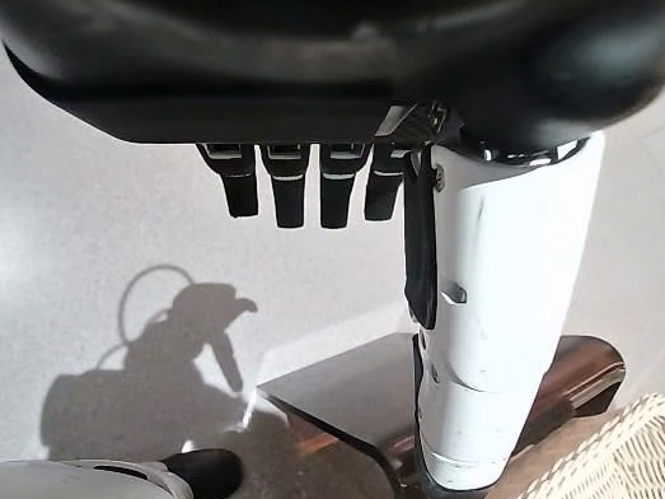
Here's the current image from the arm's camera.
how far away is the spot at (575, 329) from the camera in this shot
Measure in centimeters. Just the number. 88.8
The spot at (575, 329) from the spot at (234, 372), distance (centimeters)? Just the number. 71.3
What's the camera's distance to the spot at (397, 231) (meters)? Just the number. 0.783
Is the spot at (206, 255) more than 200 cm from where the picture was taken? no
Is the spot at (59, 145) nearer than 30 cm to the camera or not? no
